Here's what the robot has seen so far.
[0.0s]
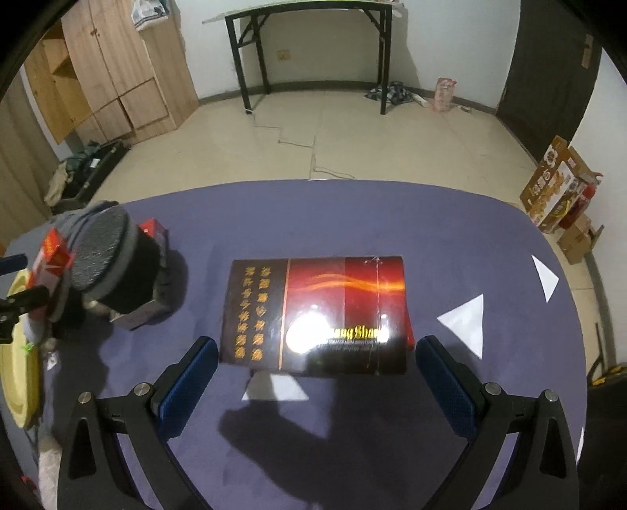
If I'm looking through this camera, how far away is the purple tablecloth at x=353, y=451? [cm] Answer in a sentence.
Looking through the camera, the purple tablecloth at x=353, y=451 is about 14.4 cm away.
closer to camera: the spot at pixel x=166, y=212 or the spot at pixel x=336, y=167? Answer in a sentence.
In the comparison between the spot at pixel x=166, y=212 and the spot at pixel x=336, y=167, the closer to the camera is the spot at pixel x=166, y=212.
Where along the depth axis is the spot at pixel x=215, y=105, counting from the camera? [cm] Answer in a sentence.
Seen from the camera, the spot at pixel x=215, y=105 lies at a depth of 164.5 cm.
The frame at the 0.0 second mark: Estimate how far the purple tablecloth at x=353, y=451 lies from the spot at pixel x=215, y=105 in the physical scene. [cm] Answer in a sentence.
The 3D distance between the spot at pixel x=215, y=105 and the purple tablecloth at x=353, y=451 comes to 234.8 cm.
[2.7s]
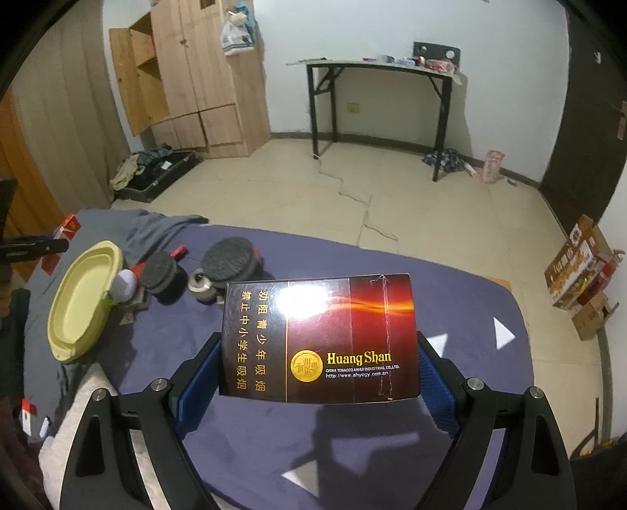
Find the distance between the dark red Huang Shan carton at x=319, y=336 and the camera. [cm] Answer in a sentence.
The dark red Huang Shan carton at x=319, y=336 has a depth from the camera of 9.7 cm.
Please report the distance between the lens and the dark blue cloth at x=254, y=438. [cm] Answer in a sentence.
From where the picture was taken, the dark blue cloth at x=254, y=438 is about 24.4 cm away.
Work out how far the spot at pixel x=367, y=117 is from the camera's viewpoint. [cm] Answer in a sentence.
The spot at pixel x=367, y=117 has a depth from the camera of 185.0 cm.
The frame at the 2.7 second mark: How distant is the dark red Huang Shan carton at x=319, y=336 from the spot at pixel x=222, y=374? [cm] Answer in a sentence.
The vector from the spot at pixel x=222, y=374 to the dark red Huang Shan carton at x=319, y=336 has a length of 4.6 cm.
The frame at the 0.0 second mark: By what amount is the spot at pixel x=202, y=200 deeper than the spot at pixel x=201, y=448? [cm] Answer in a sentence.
The extra depth of the spot at pixel x=202, y=200 over the spot at pixel x=201, y=448 is 11.5 cm.
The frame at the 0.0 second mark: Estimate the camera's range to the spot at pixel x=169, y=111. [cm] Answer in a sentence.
The distance from the camera to the spot at pixel x=169, y=111 is 133.6 cm.
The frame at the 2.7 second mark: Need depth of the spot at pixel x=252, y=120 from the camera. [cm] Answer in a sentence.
The range from the camera to the spot at pixel x=252, y=120 is 186.3 cm.
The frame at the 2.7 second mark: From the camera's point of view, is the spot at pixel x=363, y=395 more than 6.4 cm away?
Yes.
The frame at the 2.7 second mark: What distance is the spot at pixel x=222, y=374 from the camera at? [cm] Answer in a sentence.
By my estimate, the spot at pixel x=222, y=374 is 9.4 cm from the camera.
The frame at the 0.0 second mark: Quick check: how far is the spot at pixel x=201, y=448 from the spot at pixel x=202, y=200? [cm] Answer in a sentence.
The distance from the spot at pixel x=201, y=448 to the spot at pixel x=202, y=200 is 26.4 cm.
